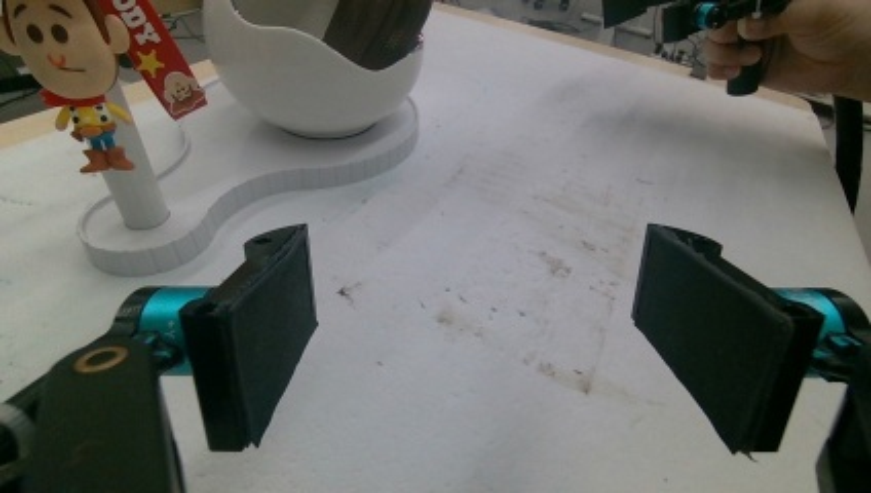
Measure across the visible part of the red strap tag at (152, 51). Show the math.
Actual size ≈ 1.7 cm
Opposite edges: (134, 63), (173, 39)
Apparent size = √((173 - 134)² + (63 - 39)²) = 46 px
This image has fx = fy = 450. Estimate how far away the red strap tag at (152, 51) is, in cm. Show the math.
Distance from the camera = focal length · actual size / apparent size = 450 · 1.7 / 46 = 16.6 cm
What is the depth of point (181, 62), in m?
0.183
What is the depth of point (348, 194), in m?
0.283
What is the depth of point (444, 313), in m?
0.214
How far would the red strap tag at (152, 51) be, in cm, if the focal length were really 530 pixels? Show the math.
Distance from the camera = focal length · actual size / apparent size = 530 · 1.7 / 46 = 19.6 cm
